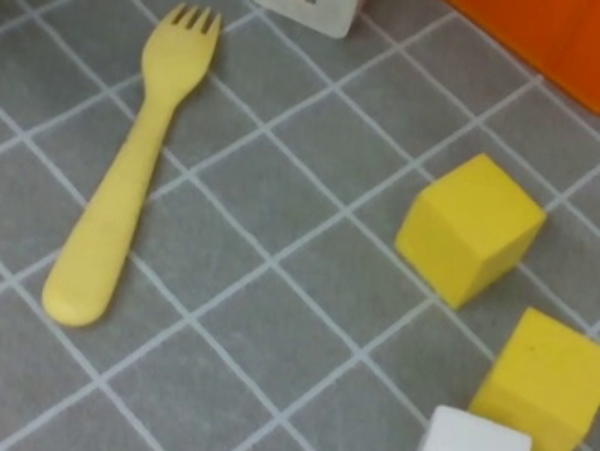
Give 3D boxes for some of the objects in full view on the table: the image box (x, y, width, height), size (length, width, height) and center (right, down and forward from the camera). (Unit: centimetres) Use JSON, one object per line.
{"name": "yellow cube", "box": [395, 155, 151, 154], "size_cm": [3.9, 3.7, 3.7], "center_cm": [6.3, 0.6, 41.7]}

